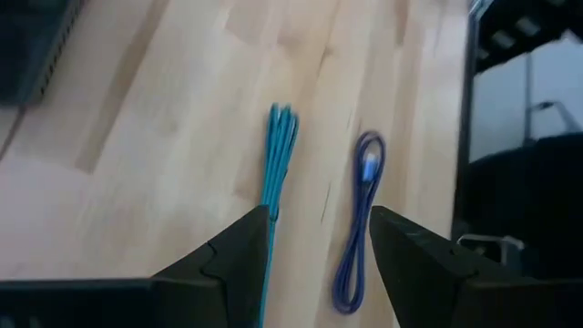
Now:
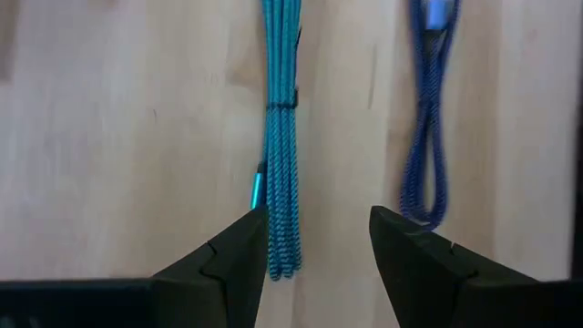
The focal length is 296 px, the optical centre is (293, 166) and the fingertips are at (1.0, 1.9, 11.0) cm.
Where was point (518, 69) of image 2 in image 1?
[416, 209]
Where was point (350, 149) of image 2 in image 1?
[304, 252]
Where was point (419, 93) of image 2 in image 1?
[353, 219]
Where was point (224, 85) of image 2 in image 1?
[232, 194]
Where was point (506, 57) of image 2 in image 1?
[409, 200]
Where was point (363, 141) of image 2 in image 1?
[313, 247]
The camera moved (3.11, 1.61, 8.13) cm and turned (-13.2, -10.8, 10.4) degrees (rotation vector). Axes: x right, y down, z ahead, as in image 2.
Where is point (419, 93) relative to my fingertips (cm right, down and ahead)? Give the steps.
Same point in image 1: (353, 219)
Lens distortion: small
Without the rotation = (353, 219) rotated by (13.2, 10.8, -10.4) degrees = (416, 134)
Shift in y = 134 - 93 = 41 px
Pixels from centre = 134 - 166 = -32 px
Depth = (focal length · move down - pixels from centre · move ahead) / shift = (296 · 1.61 - (-32) · 8.13) / 41 = (476.56 - (-260.16)) / 41 = 736.72 / 41 = 18.0 cm
Right of the camera = (x - centre x) · depth / focal length = (419 - 293) · 18.0 / 296 = 7.7 cm
Down from the camera = (y - centre y) · depth / focal length = (93 - 166) · 18.0 / 296 = -4.4 cm
From the fingertips = (right, down, depth) - fingertips = (7.7, -4.4, 18.0) - (1.0, 1.9, 11.0) = (6.7, -6.3, 7.0) cm
Between the fingers? no
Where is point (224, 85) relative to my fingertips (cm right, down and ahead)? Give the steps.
Same point in image 1: (232, 194)
Lens distortion: small
Without the rotation = (232, 194) rotated by (13.2, 10.8, -10.4) degrees = (288, 131)
Shift in x = 288 - 224 = 64 px
Pixels from centre = 288 - 293 = -5 px
Depth = (focal length · move right - pixels from centre · move ahead) / shift = (296 · 3.11 - (-5) · 8.13) / 64 = (920.56 - (-40.65)) / 64 = 961.21 / 64 = 15.0 cm
Right of the camera = (x - centre x) · depth / focal length = (224 - 293) · 15.0 / 296 = -3.5 cm
Down from the camera = (y - centre y) · depth / focal length = (85 - 166) · 15.0 / 296 = -4.1 cm
From the fingertips = (right, down, depth) - fingertips = (-3.5, -4.1, 15.0) - (1.0, 1.9, 11.0) = (-4.5, -6.0, 4.0) cm
Between the fingers? no
